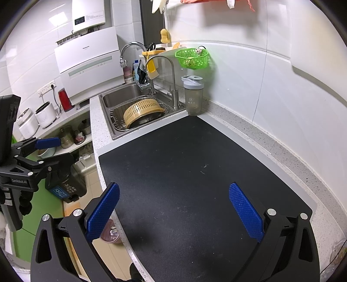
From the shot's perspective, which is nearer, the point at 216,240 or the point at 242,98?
the point at 216,240

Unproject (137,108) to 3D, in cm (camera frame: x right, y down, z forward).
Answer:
(-16.1, -16.8, 54.4)

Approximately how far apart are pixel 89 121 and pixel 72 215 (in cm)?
155.2

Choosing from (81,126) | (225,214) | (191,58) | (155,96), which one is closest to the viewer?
(225,214)

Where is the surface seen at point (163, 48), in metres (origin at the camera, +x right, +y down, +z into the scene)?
(-0.060, -0.556, 0.602)

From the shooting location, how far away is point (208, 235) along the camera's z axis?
0.817ft

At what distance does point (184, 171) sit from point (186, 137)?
15.0 cm

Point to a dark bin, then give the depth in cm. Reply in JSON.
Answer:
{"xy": [65, 186], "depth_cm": 97.2}

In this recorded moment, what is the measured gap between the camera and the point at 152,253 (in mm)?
223

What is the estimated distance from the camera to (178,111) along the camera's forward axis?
0.628 metres

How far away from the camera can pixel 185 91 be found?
0.532 meters

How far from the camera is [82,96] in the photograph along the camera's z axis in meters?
0.913

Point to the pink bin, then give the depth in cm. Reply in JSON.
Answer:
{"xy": [110, 233], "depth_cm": 88.7}

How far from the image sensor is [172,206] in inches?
12.23

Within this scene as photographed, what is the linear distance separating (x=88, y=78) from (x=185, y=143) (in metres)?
1.017

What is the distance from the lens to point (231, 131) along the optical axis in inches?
19.68

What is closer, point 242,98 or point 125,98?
point 242,98

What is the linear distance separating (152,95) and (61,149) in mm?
1260

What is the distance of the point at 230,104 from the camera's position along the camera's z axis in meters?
0.496
